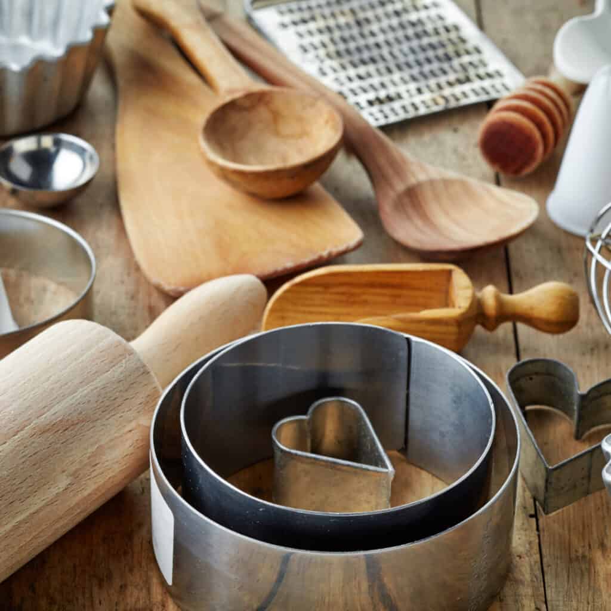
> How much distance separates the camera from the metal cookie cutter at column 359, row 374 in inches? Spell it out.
Twenty-one inches.
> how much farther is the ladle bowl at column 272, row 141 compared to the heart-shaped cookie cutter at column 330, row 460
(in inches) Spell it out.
Seven inches.
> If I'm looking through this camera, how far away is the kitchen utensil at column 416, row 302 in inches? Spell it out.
Twenty-three inches.
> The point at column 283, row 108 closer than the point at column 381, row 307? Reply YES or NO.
NO.
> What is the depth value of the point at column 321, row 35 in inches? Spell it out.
Thirty-one inches.
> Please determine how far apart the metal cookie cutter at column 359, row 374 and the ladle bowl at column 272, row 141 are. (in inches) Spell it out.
Seven inches.
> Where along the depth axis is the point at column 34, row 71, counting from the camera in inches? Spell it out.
Twenty-seven inches.
